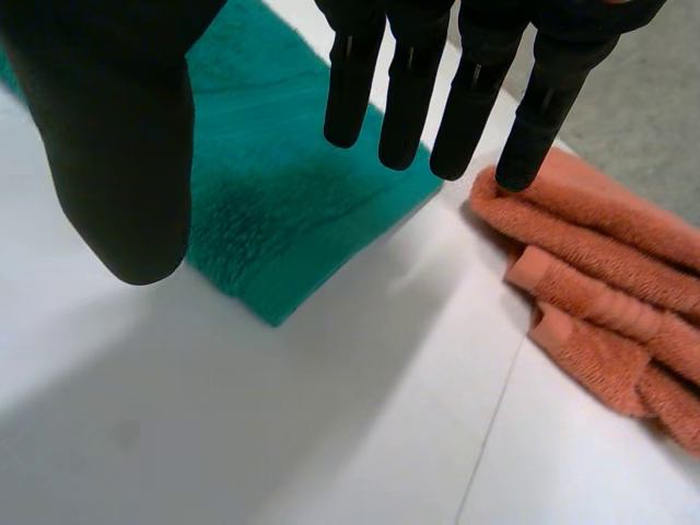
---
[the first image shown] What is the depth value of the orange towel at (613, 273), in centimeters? About 22.3 cm
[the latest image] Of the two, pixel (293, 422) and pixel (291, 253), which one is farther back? Pixel (291, 253)
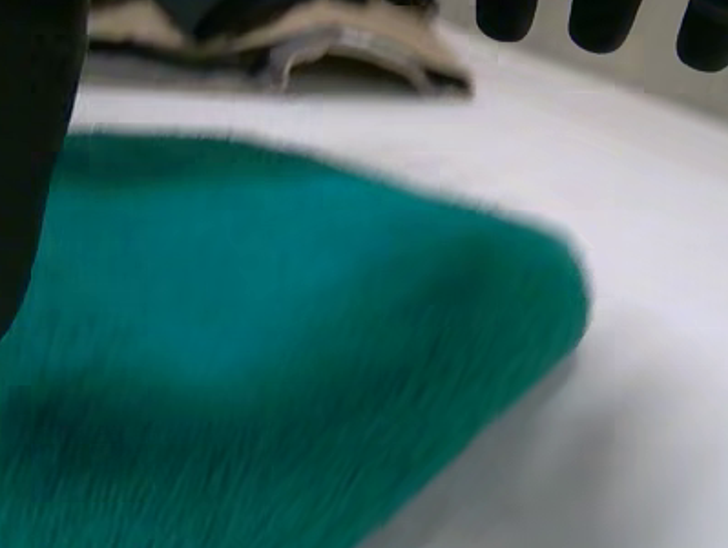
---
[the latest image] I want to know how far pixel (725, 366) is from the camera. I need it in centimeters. About 27.4 cm
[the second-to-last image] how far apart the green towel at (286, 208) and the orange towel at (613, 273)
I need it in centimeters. About 17.2 cm
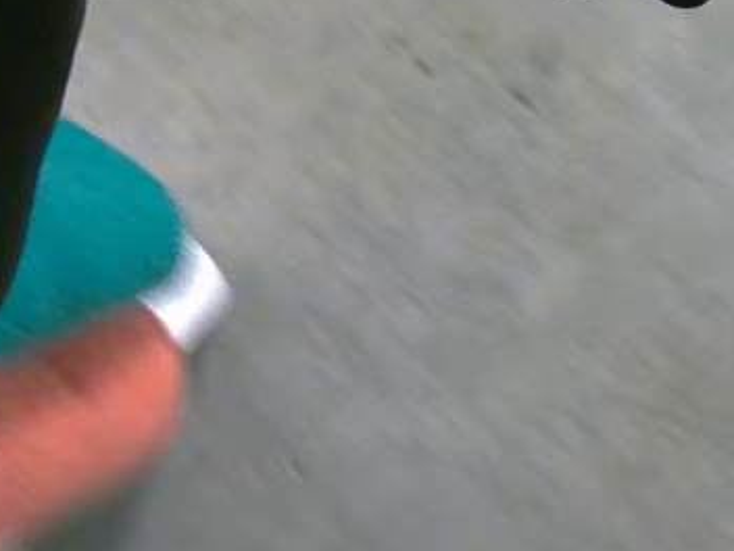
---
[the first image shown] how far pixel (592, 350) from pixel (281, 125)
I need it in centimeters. About 19.7 cm
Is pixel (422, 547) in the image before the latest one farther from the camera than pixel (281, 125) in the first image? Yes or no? No
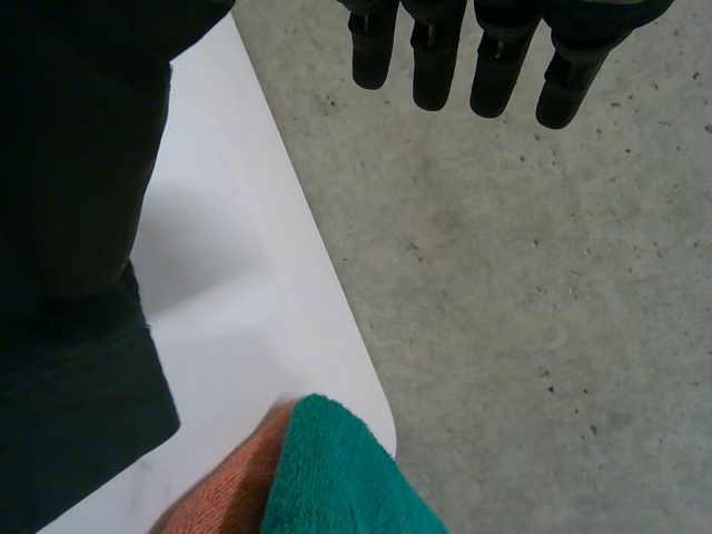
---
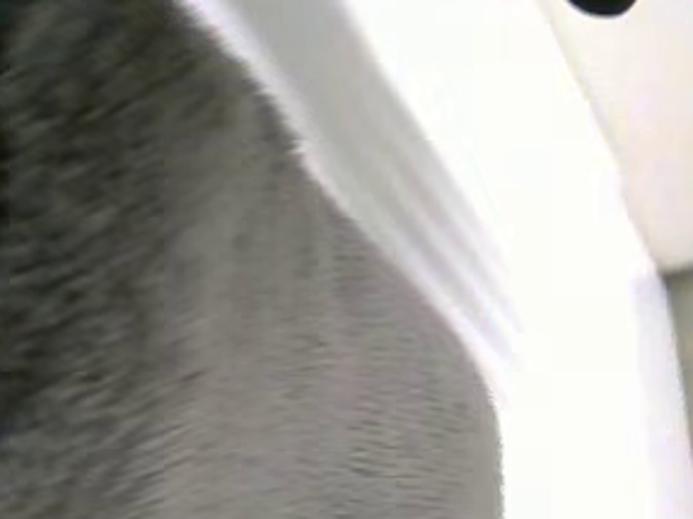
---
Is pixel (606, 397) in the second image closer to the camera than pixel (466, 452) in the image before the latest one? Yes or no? Yes
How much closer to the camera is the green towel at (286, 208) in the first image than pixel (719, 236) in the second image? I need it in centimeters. 19.8 cm
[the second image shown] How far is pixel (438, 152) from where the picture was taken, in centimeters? About 42.8 cm
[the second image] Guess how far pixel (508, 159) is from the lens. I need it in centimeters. About 43.5 cm
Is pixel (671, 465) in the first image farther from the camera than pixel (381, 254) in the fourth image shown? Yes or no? No
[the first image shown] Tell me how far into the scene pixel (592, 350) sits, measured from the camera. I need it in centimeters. About 21.5 cm
